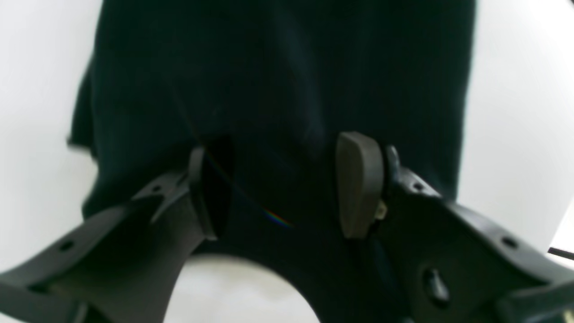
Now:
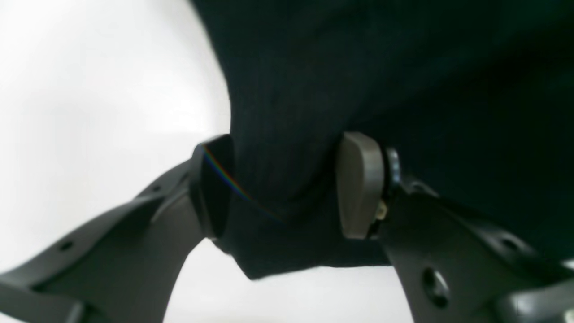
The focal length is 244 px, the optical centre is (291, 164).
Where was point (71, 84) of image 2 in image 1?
out of view
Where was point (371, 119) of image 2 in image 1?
[156, 116]
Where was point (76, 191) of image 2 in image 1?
out of view
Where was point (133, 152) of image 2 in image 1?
out of view
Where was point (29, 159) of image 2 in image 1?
out of view
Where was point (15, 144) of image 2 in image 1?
out of view
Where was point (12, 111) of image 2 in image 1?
out of view
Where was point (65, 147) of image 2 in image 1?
out of view
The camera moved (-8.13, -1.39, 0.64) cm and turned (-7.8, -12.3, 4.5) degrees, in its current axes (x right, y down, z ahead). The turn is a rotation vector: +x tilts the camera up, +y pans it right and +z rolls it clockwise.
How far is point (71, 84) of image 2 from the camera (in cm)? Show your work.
In image 1: out of view, so can't triangulate
Depth by eye ≈ 15.0 cm
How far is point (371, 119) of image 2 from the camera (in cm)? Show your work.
In image 1: (156, 116)
Lens distortion: small
Corrected for the turn = (156, 116) rotated by (7.8, 12.3, -4.5) degrees = (211, 95)
Parallax in x = 211 − 371 = -160 px
Pixels from centre = 211 − 291 = -80 px
Depth = (focal length × move right − pixels from centre × move ahead) / parallax = (244 × (-8.13) − (-80) × 0.64) / (-160) = (-1983.72 − (-51.2)) / (-160) = -1932.52 / (-160) = 12.1 cm
